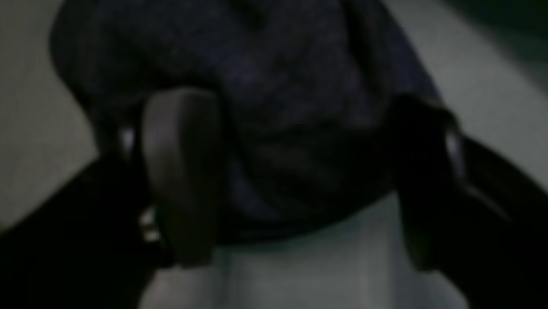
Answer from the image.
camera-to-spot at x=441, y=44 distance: 4.9 inches.
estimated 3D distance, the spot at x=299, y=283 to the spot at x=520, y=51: 4.0 inches.
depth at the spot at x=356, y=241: 5.4 inches.
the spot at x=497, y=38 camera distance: 4.7 inches.
